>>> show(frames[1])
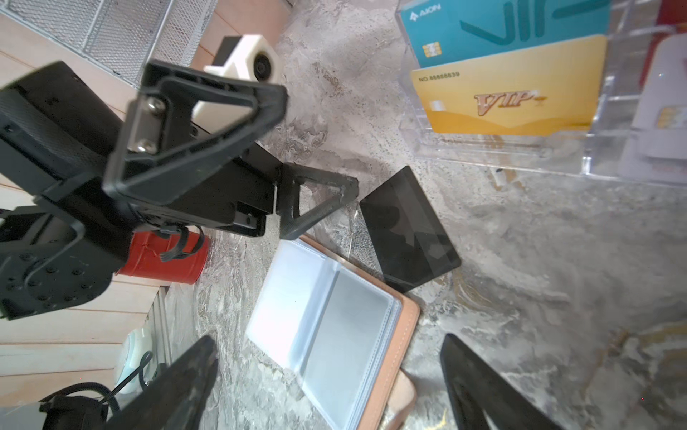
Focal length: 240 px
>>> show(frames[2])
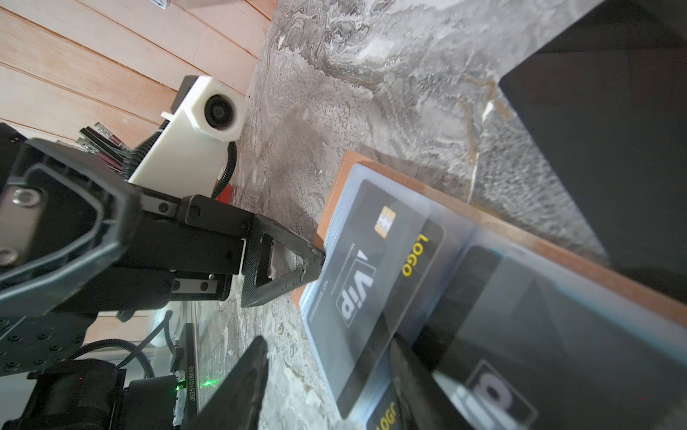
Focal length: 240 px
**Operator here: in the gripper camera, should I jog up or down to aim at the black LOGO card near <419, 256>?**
up

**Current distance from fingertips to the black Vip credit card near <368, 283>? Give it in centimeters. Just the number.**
3.3

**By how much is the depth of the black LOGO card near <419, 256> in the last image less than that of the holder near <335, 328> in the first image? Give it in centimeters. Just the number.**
9.5

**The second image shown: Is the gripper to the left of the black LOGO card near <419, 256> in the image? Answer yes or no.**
yes

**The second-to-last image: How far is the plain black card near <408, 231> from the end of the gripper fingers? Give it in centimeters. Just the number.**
11.3

